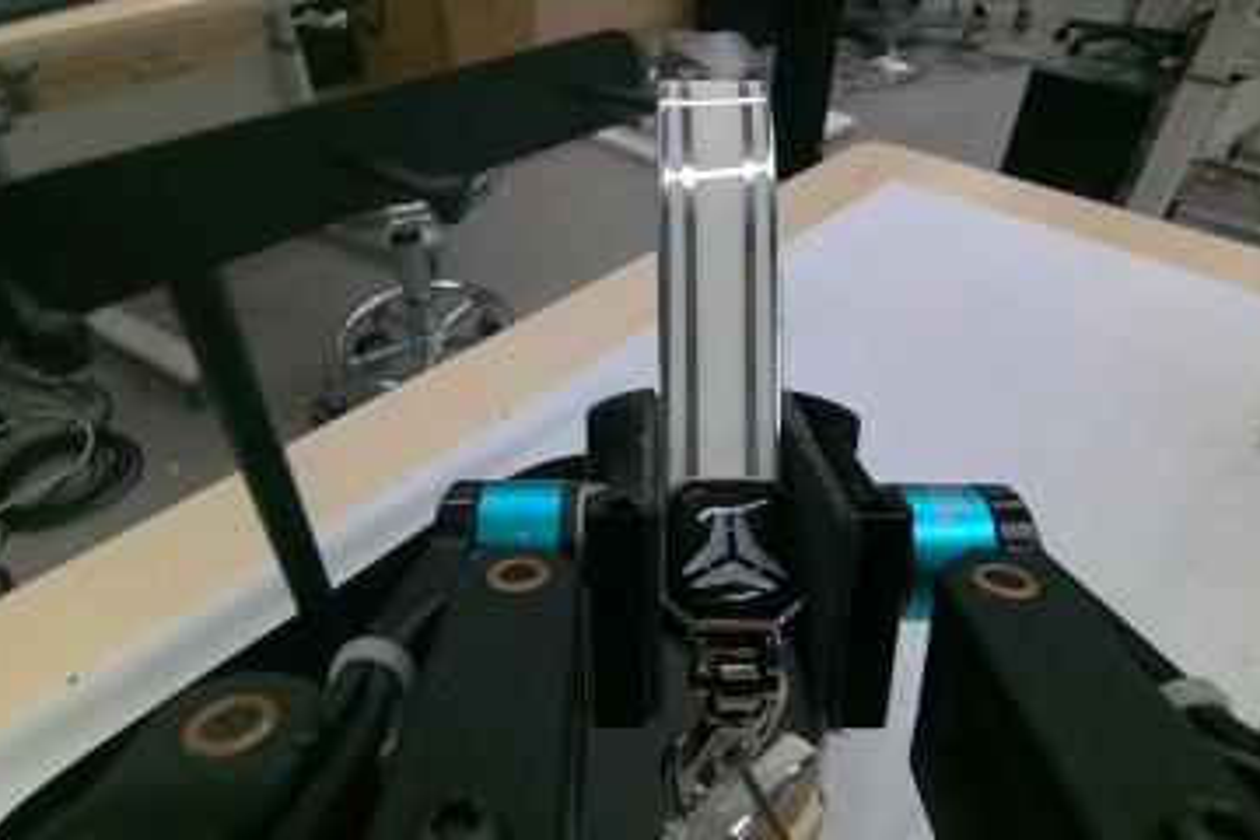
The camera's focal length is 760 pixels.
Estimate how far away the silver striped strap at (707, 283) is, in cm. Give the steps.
Real size ~ 1.5 cm
Endpoints: (659, 283), (778, 283)
Apparent size = 778 - 659 = 119 px
Depth = focal length * real size / apparent size = 760 * 1.5 / 119 = 9.6 cm
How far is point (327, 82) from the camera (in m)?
2.135
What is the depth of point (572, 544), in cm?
8.1
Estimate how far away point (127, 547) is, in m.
0.336
